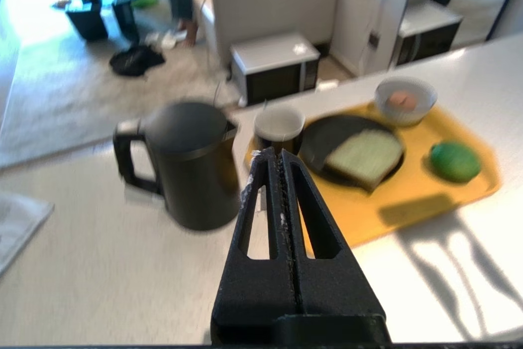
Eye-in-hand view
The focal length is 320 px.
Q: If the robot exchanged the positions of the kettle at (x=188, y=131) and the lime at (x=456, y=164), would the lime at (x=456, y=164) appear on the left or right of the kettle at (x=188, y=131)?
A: Left
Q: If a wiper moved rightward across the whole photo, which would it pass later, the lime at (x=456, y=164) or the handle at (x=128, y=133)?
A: The lime
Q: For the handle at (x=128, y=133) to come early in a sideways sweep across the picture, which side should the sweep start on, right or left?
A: Left
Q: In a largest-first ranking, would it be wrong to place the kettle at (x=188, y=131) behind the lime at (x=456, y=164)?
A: Yes
